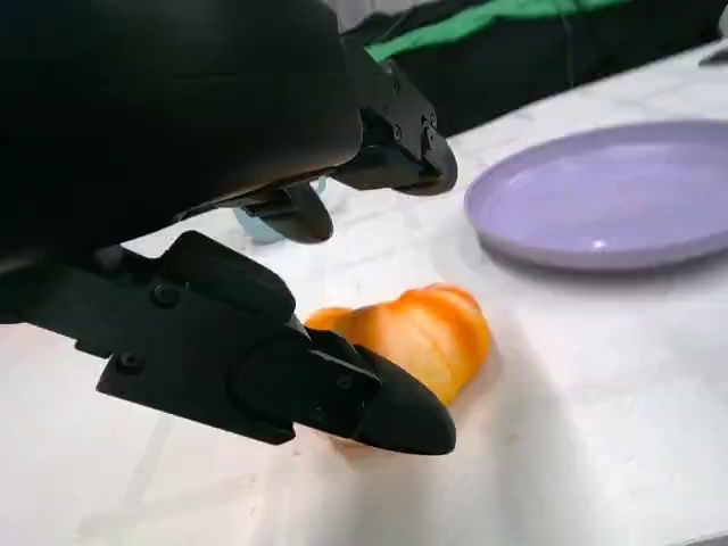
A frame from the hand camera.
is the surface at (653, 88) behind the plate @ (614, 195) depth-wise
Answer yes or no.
yes
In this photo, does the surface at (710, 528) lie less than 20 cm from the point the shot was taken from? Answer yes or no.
yes
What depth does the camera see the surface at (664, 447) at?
Depth: 17 cm.
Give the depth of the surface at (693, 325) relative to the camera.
The surface at (693, 325) sits about 22 cm away.
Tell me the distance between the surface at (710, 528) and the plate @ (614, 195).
Estimated: 25 cm.
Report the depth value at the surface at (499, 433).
The camera is 20 cm from the surface at (499, 433).
